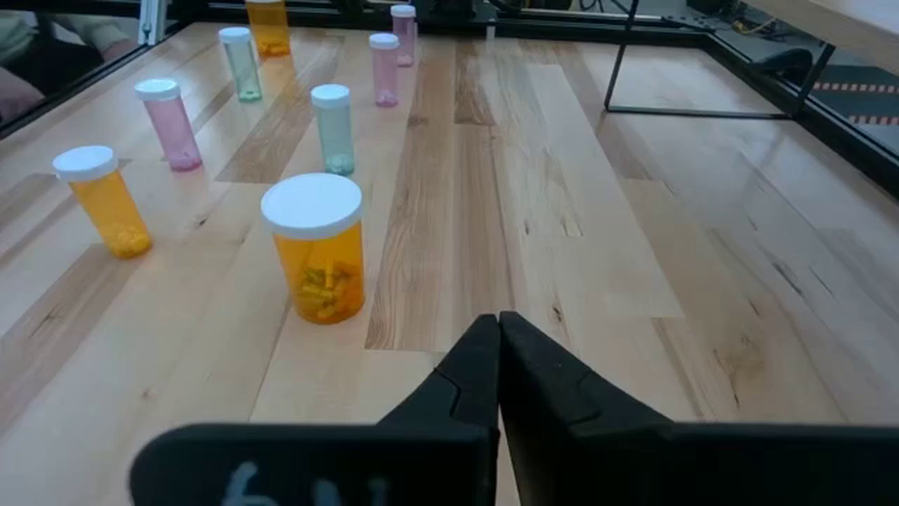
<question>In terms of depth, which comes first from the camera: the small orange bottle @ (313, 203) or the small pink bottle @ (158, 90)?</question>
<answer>The small orange bottle</answer>
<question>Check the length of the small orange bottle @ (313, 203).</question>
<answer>About 75 millimetres</answer>
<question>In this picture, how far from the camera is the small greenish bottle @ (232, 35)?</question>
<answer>About 400 millimetres</answer>
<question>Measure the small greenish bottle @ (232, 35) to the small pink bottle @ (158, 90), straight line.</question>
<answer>About 128 millimetres</answer>
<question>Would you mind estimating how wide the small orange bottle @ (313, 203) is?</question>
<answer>About 38 millimetres</answer>
